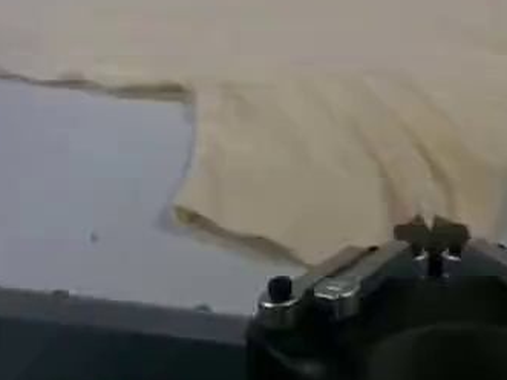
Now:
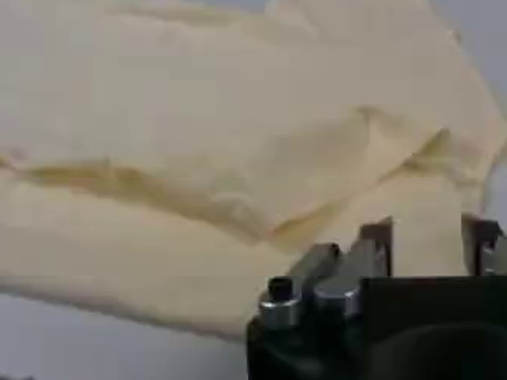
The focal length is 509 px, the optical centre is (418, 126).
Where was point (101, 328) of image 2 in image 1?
[253, 256]
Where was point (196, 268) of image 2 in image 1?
[329, 191]
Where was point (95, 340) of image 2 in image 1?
[252, 268]
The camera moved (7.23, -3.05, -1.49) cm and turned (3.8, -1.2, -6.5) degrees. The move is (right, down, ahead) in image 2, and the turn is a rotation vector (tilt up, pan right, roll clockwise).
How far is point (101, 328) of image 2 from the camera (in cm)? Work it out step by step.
Match in image 1: (253, 256)
Lens distortion: small
Without the rotation = (253, 256) rotated by (-3.8, 1.2, 6.5) degrees = (246, 272)
Shift in x = 246 - 101 = 145 px
Pixels from centre = 246 - 418 = -172 px
Depth = (focal length * move right - pixels from centre * move ahead) / shift = (509 * 7.23 - (-172) * (-1.49)) / 145 = (3680.07 - 256.28) / 145 = 3423.79 / 145 = 23.6 cm
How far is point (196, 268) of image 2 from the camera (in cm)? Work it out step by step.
Match in image 1: (329, 191)
Lens distortion: small
Without the rotation = (329, 191) rotated by (-3.8, 1.2, 6.5) degrees = (330, 215)
Shift in x = 330 - 196 = 134 px
Pixels from centre = 330 - 418 = -88 px
Depth = (focal length * move right - pixels from centre * move ahead) / shift = (509 * 7.23 - (-88) * (-1.49)) / 134 = (3680.07 - 131.12) / 134 = 3548.95 / 134 = 26.5 cm
